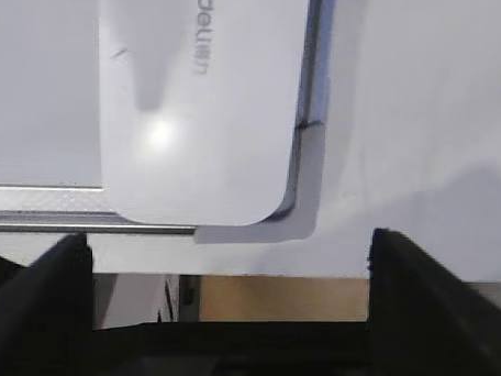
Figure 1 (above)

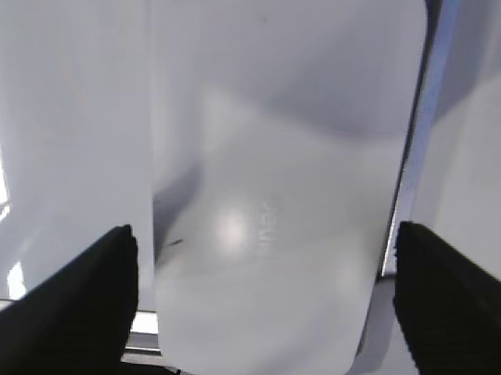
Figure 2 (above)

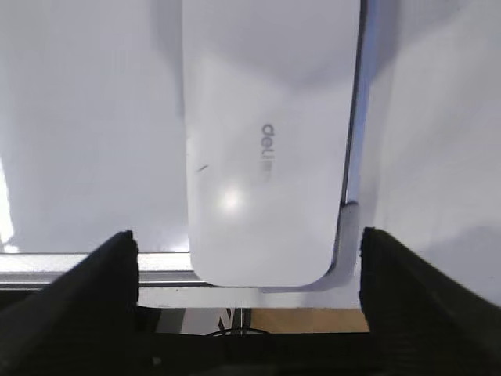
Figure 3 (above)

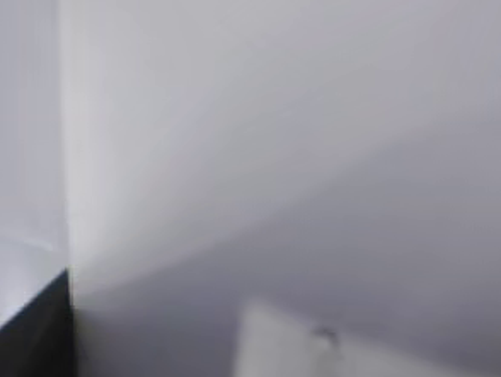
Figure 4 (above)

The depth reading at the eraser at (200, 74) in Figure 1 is 159 millimeters.
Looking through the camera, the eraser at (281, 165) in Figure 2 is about 110 millimeters away.
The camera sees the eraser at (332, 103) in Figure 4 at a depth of 92 millimeters.
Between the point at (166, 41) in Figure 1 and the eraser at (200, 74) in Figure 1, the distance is 14 millimeters.
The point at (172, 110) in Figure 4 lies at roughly 94 millimeters from the camera.
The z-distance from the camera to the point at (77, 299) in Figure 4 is 105 millimeters.
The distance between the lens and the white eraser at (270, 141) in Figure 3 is 142 millimeters.
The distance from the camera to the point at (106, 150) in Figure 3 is 181 millimeters.
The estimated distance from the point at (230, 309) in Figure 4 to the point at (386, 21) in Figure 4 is 38 millimeters.
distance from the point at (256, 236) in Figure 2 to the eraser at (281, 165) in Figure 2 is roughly 21 millimeters
